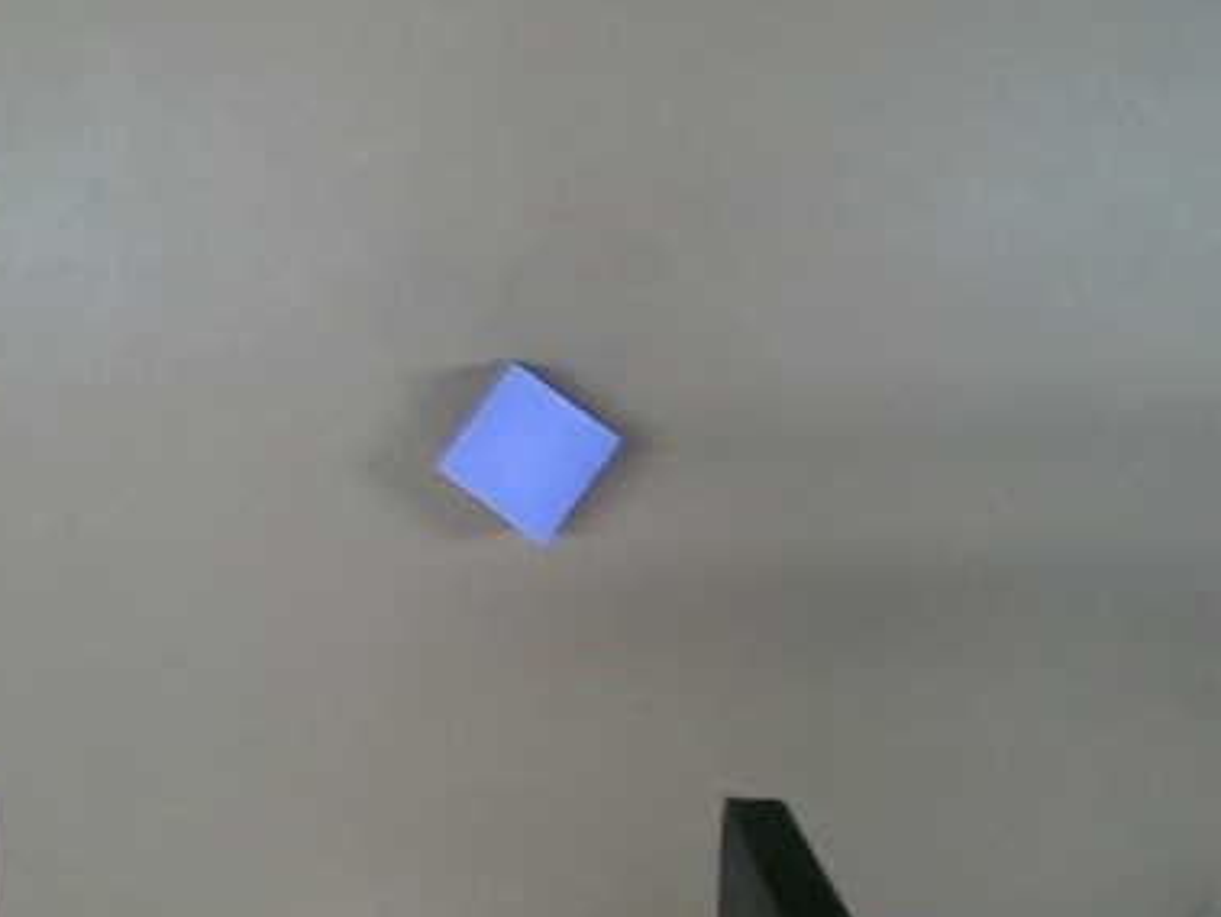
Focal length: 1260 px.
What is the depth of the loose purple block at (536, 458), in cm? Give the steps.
True size: about 6.6 cm
Edge pixels: (470, 410), (587, 496)
Size in the image = sqrt((587 - 470)^2 + (496 - 410)^2) = 145 px
Distance = focal length * true size / size in the image = 1260 * 6.6 / 145 = 57.4 cm
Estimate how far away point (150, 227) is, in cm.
61.8
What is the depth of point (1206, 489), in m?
0.621
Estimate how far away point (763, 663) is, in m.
0.629
